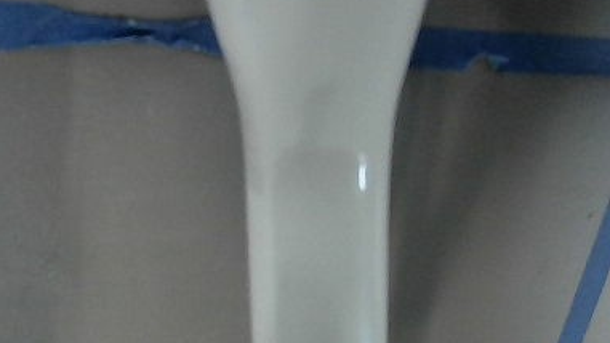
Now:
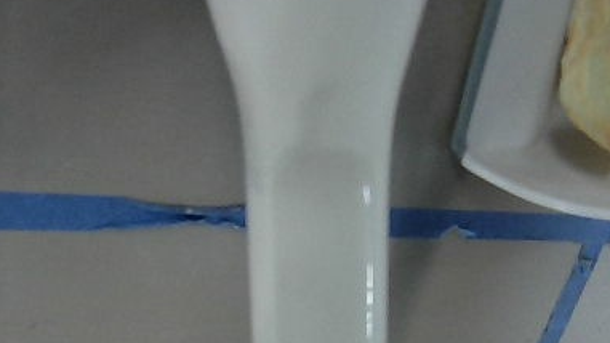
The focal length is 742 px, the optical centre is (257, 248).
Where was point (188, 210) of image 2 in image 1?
[130, 23]
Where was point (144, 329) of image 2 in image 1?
[97, 187]
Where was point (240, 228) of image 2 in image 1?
[203, 50]
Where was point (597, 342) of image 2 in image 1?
out of view
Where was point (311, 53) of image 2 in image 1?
moved
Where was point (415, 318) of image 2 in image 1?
[442, 179]
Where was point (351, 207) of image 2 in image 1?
moved
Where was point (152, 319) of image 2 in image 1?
[106, 174]
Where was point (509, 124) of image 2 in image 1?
out of view
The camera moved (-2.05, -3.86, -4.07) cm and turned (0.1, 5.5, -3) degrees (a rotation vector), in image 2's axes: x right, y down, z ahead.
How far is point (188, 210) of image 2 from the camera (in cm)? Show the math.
In image 1: (130, 23)
Lens distortion: small
Corrected for the turn = (130, 23) rotated by (-0.1, -5.5, 3) degrees = (68, 11)
Disparity in y = 11 - 210 = -199 px
Pixels from centre = 11 - 248 = -237 px
Depth = (focal length × move down - pixels from centre × move ahead) / disparity = (742 × (-3.86) - (-237) × (-4.07)) / (-199) = (-2864.12 - 964.59) / (-199) = -3828.71 / (-199) = 19.2 cm
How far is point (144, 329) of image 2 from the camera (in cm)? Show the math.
In image 1: (97, 187)
Lens distortion: small
Corrected for the turn = (97, 187) rotated by (-0.1, -5.5, 3) degrees = (24, 176)
Disparity in y = 176 - 329 = -153 px
Pixels from centre = 176 - 248 = -72 px
Depth = (focal length × move down - pixels from centre × move ahead) / disparity = (742 × (-3.86) - (-72) × (-4.07)) / (-153) = (-2864.12 - 293.04) / (-153) = -3157.16 / (-153) = 20.6 cm
